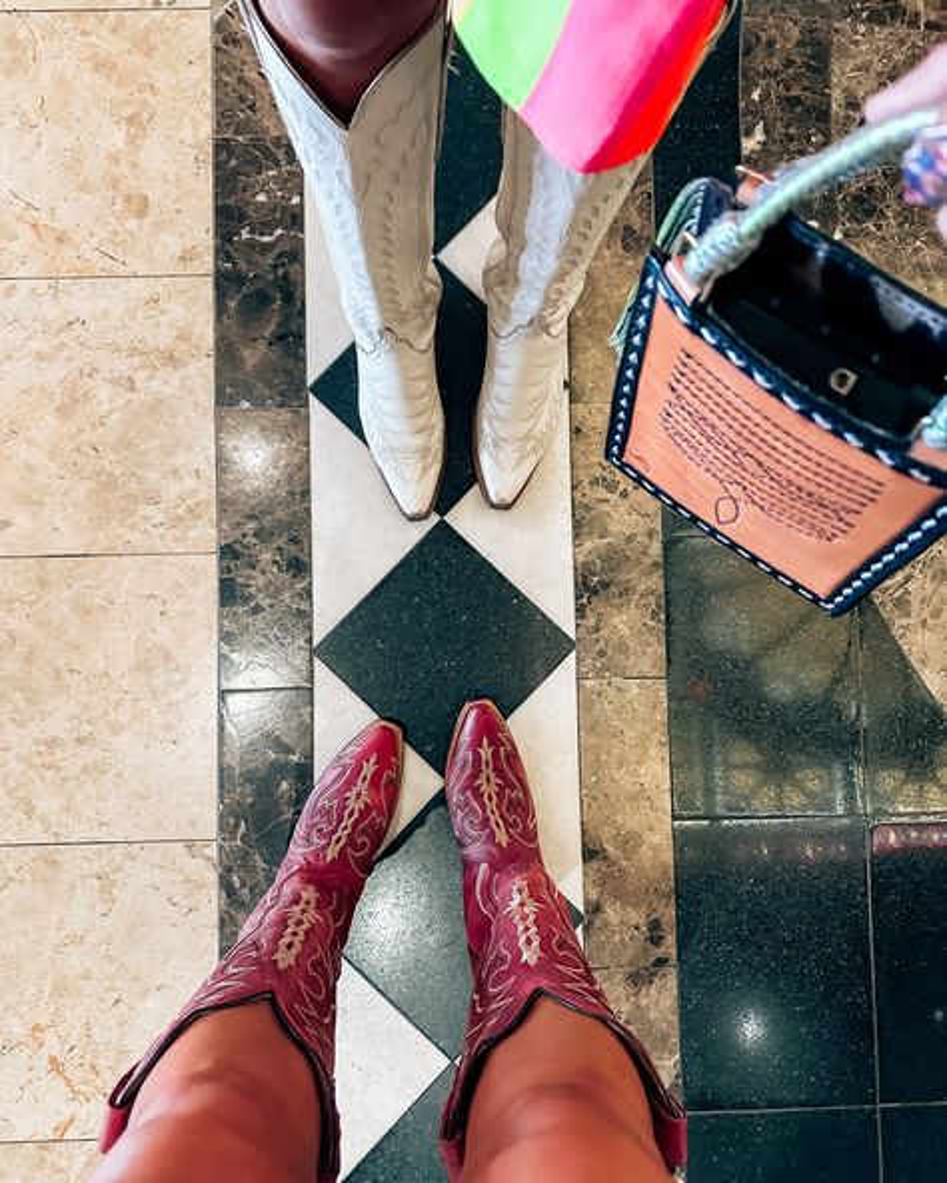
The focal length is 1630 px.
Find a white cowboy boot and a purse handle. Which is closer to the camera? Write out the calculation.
White cowboy boot: pixel (534, 304), depth ~ 133.2 cm
Purse handle: pixel (798, 190), depth ~ 96.7 cm
Comparison: 96.7 < 133.2
Closer to the camera: purse handle
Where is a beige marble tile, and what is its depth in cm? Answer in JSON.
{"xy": [626, 824], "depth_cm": 164.5}
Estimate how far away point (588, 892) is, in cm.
163.8
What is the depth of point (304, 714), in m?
1.642
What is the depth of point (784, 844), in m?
1.654
